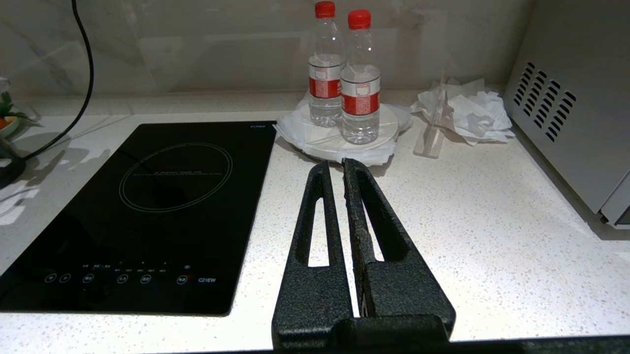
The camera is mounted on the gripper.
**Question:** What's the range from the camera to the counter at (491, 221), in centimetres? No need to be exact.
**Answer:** 44 cm

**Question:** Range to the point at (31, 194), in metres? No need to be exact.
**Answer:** 0.54 m

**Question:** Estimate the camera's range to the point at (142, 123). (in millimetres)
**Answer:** 704 mm

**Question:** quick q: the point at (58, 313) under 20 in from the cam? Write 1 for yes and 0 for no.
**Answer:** 1

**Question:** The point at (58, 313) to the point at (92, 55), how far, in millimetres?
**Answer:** 551 mm

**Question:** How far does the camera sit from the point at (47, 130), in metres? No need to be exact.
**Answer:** 0.70 m

